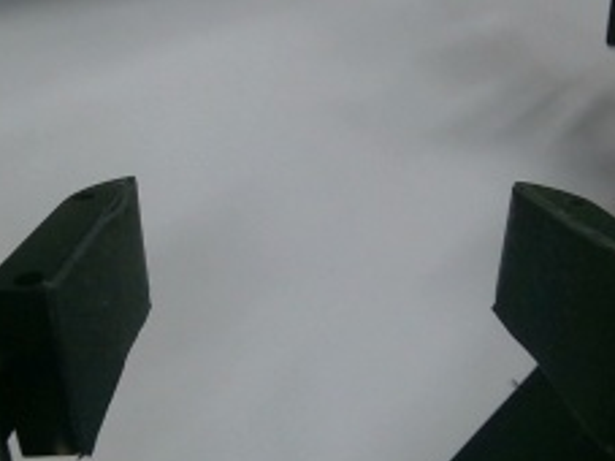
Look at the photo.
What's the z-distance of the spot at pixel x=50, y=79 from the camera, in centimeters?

24 centimetres

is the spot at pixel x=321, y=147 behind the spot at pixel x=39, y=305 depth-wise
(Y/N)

Y

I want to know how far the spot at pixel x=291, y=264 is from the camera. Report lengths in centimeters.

24 centimetres

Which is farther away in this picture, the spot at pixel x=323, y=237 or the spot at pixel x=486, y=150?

the spot at pixel x=486, y=150

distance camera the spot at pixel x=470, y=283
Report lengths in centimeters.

27 centimetres

